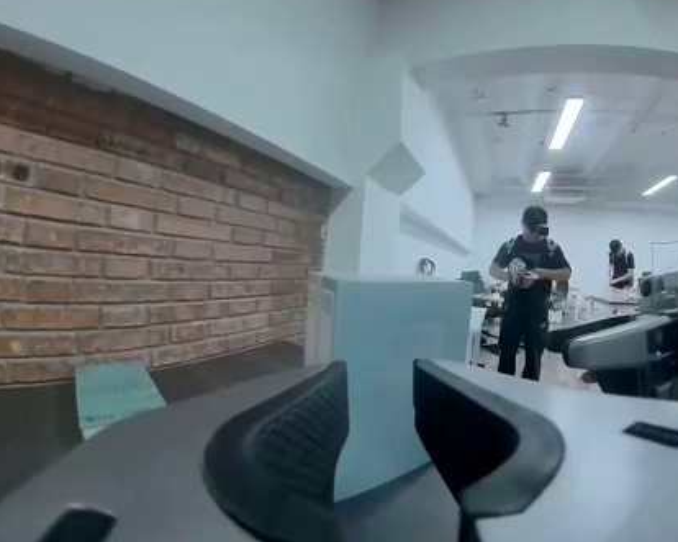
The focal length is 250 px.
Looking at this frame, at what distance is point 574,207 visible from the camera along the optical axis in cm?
342.2

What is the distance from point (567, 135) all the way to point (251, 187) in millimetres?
3621

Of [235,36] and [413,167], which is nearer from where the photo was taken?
[235,36]

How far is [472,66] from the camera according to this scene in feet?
2.902

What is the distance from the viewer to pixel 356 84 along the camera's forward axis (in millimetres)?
977

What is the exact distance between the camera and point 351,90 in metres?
0.954

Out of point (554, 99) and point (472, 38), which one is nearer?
point (472, 38)

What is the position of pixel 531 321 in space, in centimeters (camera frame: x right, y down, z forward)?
(148.5, 44.2, 158.4)

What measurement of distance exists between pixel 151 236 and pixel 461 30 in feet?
5.193

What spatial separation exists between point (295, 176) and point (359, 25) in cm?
91.2

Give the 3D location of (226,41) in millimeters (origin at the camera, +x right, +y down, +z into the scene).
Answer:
(-326, -588, 480)

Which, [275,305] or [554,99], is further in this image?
[554,99]

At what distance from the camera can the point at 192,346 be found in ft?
2.261

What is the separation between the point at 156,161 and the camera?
54.7cm

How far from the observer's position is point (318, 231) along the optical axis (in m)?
1.108

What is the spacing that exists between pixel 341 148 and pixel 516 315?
71.06 inches

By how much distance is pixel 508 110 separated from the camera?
2.268 meters

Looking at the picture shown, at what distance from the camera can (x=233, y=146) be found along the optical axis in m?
0.718

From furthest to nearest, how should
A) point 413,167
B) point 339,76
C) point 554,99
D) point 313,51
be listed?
1. point 554,99
2. point 413,167
3. point 339,76
4. point 313,51

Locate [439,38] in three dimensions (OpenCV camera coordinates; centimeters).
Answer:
(47.9, -120.3, 88.0)

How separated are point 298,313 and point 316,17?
1225 millimetres

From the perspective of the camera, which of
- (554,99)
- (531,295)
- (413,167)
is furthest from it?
(554,99)

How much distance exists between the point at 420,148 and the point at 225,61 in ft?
3.158
